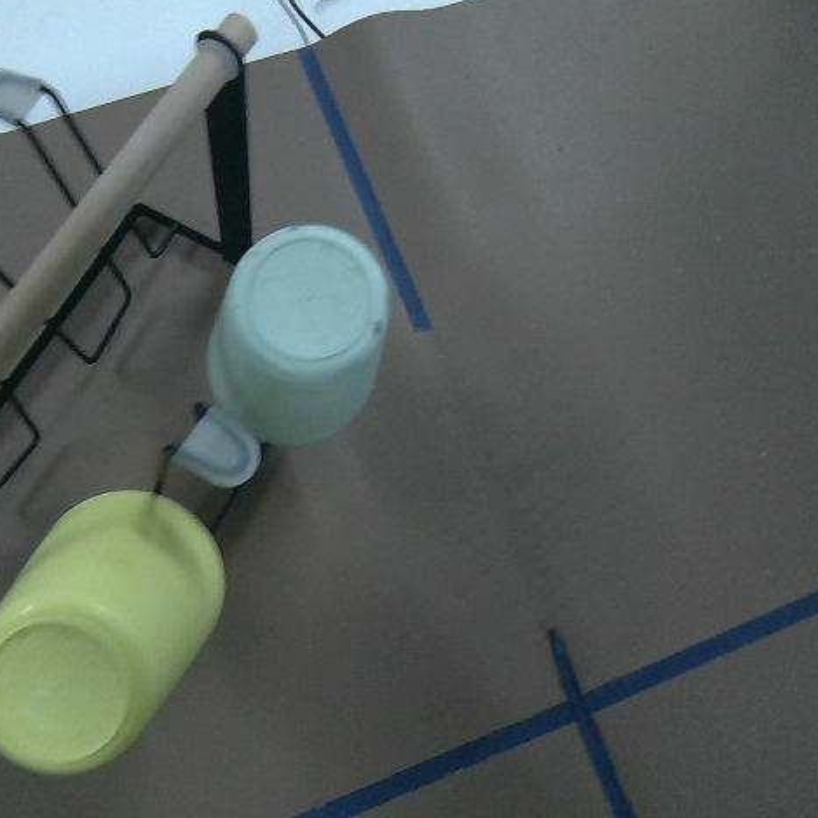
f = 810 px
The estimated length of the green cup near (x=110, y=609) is 4 inches.
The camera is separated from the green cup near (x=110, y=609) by 10 inches.
